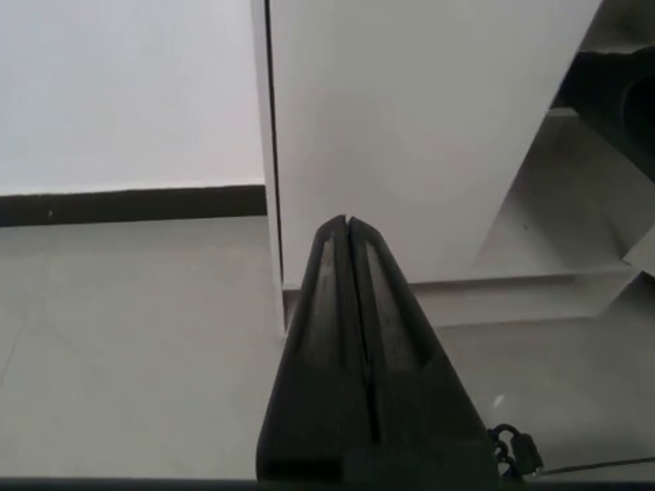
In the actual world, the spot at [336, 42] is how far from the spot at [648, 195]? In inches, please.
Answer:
About 17.5 in.
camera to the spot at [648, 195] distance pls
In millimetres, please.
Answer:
It's about 537 mm away.
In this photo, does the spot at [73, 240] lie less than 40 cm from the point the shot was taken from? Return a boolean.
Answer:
false
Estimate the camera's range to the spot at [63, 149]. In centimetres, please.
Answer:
Somewhere near 62.7 cm.
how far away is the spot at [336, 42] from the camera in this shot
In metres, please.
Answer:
Roughly 0.317 m.
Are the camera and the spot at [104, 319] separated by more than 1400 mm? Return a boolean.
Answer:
false
